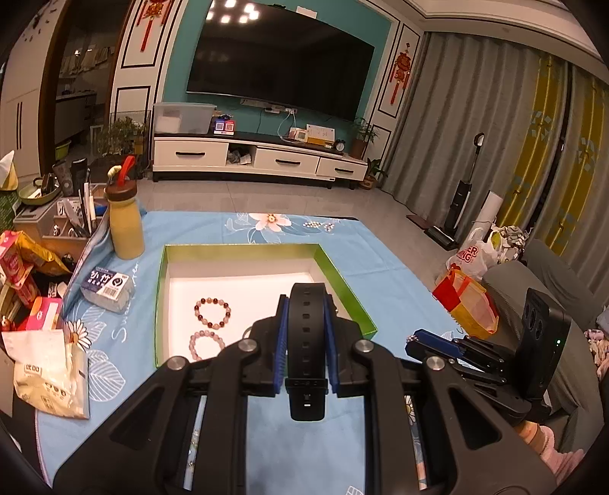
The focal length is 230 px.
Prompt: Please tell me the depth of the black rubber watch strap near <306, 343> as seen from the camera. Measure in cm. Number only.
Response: 10.0

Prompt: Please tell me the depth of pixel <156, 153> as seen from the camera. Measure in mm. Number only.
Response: 1425

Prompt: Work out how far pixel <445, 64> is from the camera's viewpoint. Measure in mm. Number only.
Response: 1737

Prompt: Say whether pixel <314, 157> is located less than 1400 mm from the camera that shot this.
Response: No

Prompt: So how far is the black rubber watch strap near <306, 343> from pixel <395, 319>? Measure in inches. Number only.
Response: 15.1

